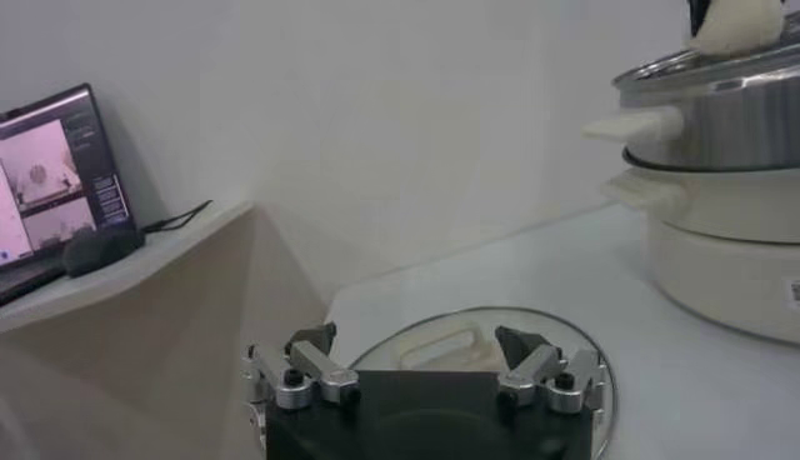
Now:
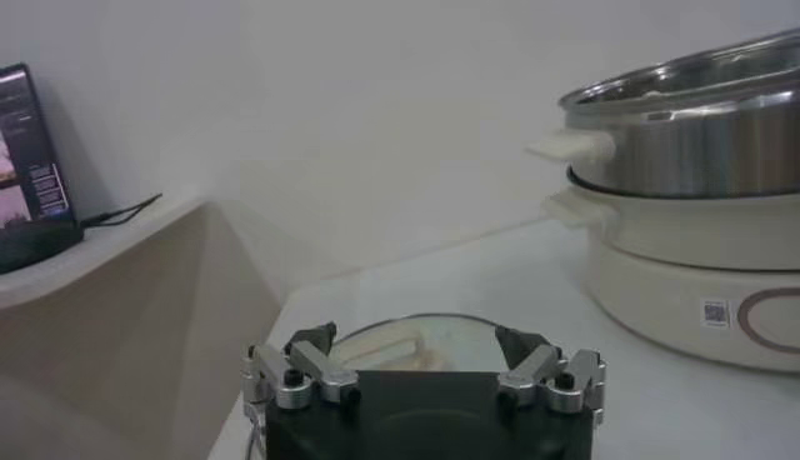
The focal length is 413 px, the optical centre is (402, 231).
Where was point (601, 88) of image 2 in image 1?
[657, 66]
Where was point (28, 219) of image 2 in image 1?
[93, 228]
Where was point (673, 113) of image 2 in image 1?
[744, 80]
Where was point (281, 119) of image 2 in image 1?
[323, 121]
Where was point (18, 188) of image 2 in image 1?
[84, 199]
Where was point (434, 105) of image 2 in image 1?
[474, 98]
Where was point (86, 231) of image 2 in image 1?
[147, 237]
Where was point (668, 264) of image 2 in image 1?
[744, 243]
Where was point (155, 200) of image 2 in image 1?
[206, 206]
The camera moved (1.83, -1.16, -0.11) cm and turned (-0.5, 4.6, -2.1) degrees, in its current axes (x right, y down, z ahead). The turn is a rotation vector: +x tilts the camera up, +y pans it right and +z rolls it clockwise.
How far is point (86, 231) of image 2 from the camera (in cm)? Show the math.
Same point in image 1: (147, 237)
Lens distortion: small
With the camera's turn undone = (147, 237) rotated by (0.5, -4.6, 2.1) degrees = (99, 223)
Disparity in x = 99 − 86 = 13 px
Pixels from centre = 99 − 402 = -303 px
Depth = (focal length × move right − pixels from centre × move ahead) ÷ disparity = (413 × 1.83 − (-303) × (-0.11)) ÷ 13 = (755.79 − 33.33) ÷ 13 = 722.46 ÷ 13 = 55.6 cm
